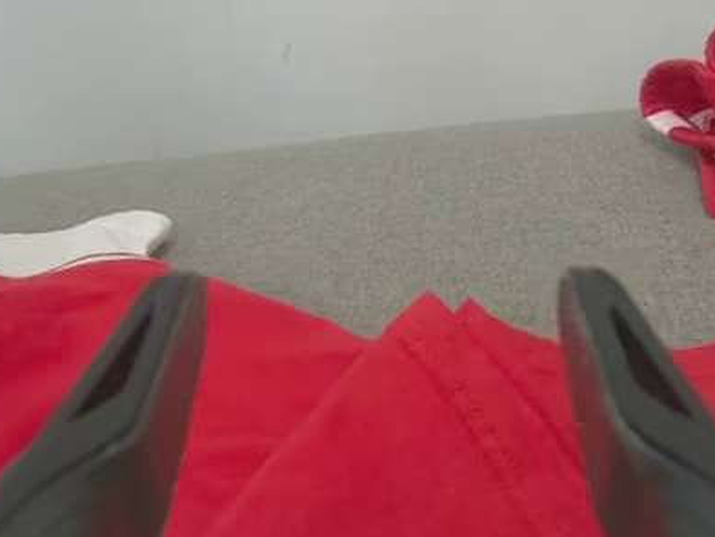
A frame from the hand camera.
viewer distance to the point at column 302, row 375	10.5 in
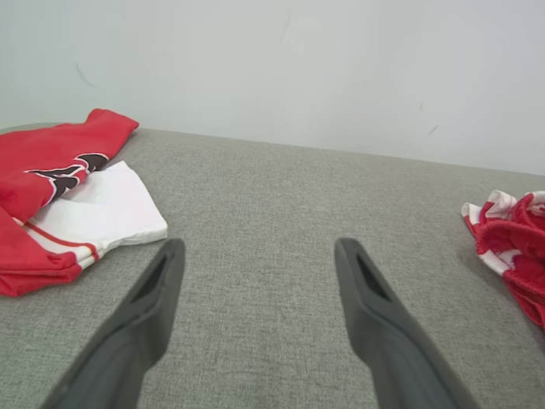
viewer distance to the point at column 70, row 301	7.8 in
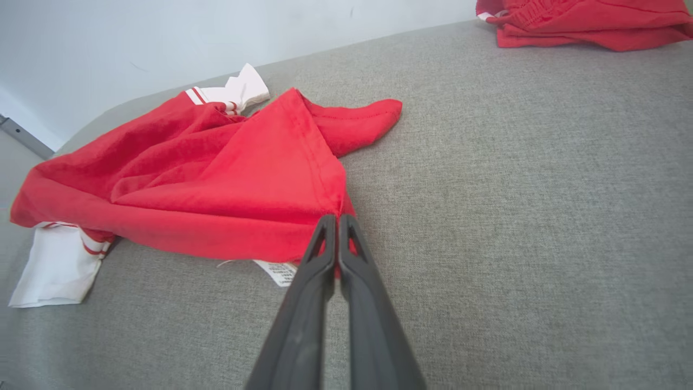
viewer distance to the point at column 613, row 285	4.7 in
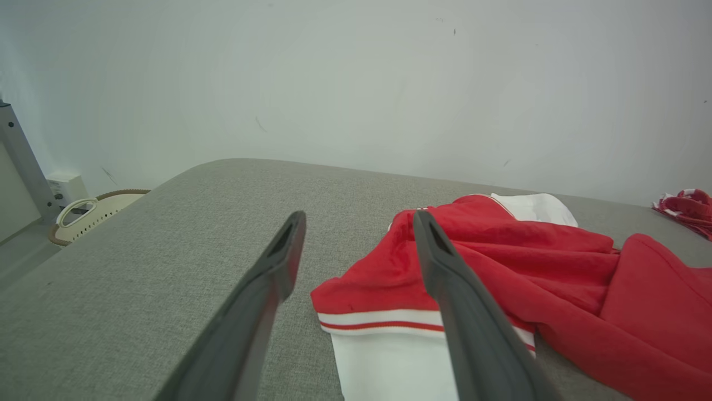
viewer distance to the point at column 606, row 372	6.6 in
